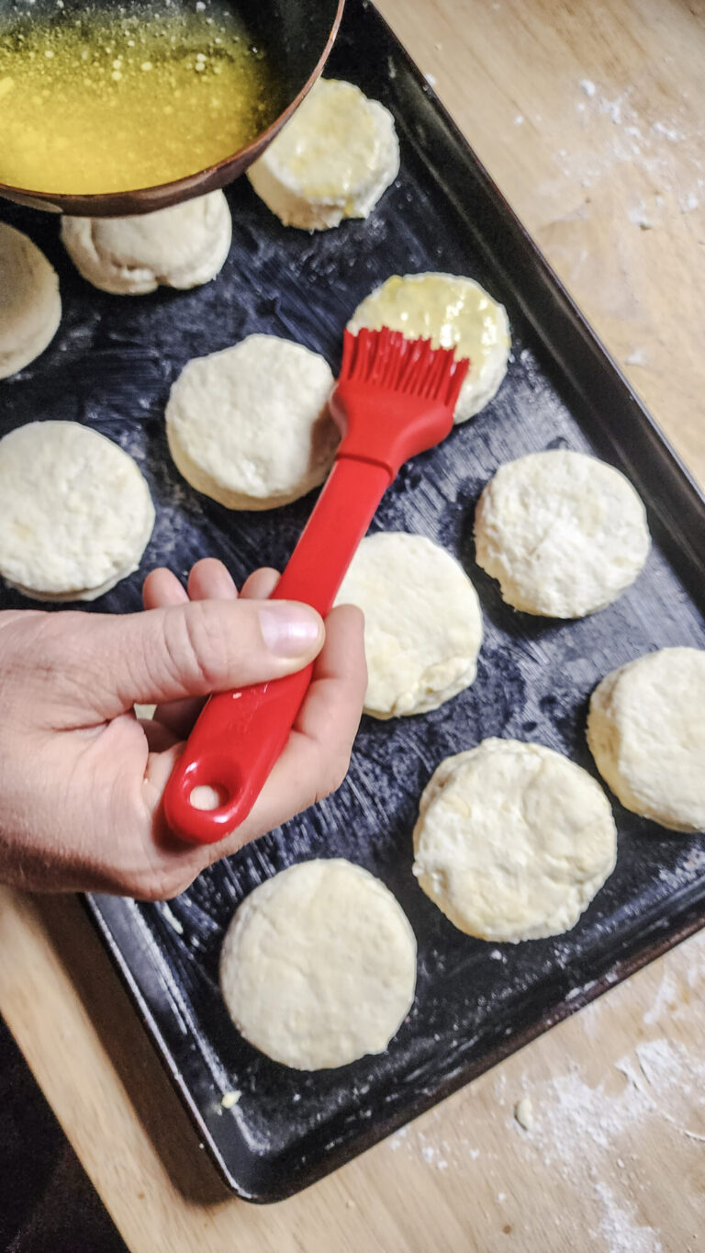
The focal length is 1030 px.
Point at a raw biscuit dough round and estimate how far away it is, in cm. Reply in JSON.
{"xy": [513, 840], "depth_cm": 33.7}
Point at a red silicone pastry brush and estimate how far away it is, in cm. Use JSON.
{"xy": [363, 468], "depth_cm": 32.3}
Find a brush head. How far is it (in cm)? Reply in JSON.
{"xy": [394, 396], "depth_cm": 33.5}
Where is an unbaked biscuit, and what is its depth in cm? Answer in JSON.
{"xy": [318, 966], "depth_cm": 33.1}
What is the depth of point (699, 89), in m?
0.370
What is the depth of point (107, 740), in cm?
26.9
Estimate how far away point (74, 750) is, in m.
0.266
